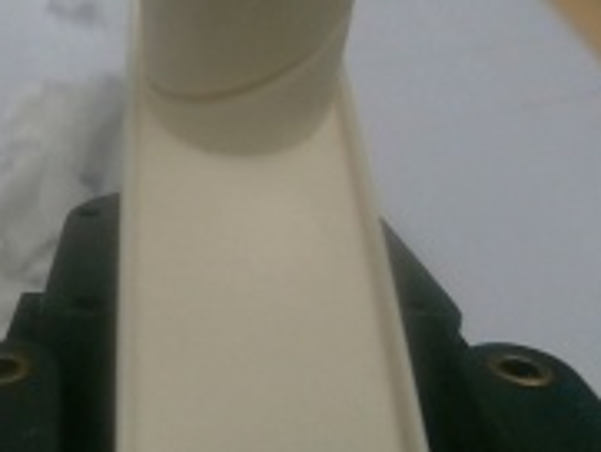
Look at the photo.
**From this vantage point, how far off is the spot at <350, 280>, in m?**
Approx. 0.086m

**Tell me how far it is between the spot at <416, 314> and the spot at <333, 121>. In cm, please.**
Approx. 3.0cm

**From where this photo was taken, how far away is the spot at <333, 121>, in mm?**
Approx. 103mm

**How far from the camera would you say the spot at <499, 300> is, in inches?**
Approx. 8.3in

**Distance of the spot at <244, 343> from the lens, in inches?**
Approx. 3.1in

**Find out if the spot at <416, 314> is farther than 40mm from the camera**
Yes

